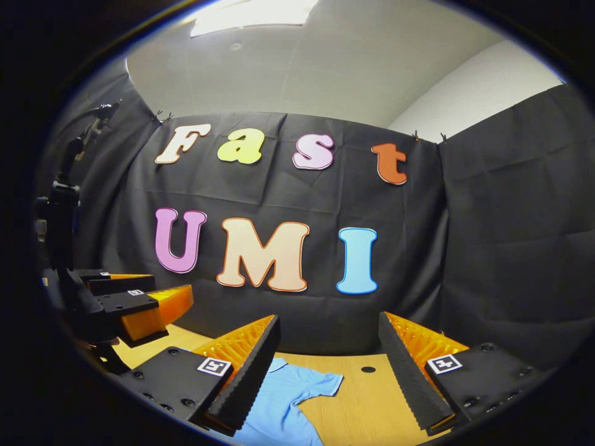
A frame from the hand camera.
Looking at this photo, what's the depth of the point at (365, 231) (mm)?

795 millimeters

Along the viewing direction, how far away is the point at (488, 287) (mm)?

455 millimeters

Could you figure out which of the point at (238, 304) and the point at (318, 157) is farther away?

The point at (318, 157)

